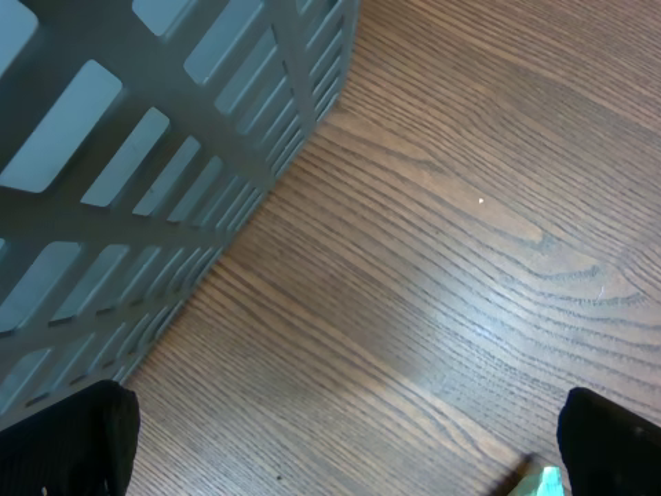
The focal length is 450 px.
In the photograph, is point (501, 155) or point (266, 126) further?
point (501, 155)

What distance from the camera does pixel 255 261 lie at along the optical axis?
28.9 centimetres

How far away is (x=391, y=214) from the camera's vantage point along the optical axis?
283 mm

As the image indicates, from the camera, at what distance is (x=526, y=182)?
0.910 ft

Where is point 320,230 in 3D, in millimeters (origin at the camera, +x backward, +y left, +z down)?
(-287, 6, -11)

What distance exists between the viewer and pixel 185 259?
0.225 meters

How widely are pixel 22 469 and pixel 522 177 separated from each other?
11.01 inches

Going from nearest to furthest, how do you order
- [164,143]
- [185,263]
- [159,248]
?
1. [164,143]
2. [159,248]
3. [185,263]

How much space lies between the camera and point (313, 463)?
278 mm

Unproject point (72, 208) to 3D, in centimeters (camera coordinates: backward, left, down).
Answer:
(-11.0, 6.3, -1.0)

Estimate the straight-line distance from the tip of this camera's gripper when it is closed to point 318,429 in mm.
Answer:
201

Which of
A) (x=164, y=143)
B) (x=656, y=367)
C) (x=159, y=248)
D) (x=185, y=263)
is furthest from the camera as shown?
(x=656, y=367)

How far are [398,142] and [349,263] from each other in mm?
84

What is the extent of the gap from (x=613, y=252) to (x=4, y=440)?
30.3 centimetres

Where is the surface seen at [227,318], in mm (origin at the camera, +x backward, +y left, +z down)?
(-288, 65, 45)

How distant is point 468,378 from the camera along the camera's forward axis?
0.896ft

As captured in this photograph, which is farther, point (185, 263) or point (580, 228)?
point (580, 228)

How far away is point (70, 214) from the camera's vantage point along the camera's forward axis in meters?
0.111

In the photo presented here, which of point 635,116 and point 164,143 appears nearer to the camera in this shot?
point 164,143

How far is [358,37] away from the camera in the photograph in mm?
294

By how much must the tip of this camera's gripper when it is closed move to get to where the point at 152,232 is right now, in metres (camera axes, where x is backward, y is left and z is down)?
(-0.069, 0.067, -0.040)

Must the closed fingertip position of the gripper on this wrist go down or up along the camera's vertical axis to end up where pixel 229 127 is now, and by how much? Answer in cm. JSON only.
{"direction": "up", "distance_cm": 7.7}

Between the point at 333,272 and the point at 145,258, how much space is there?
0.436ft

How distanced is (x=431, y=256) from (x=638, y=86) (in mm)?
170

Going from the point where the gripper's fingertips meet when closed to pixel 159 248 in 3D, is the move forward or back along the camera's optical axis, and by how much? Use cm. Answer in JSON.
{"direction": "forward", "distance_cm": 8.6}

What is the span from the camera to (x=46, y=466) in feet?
0.237
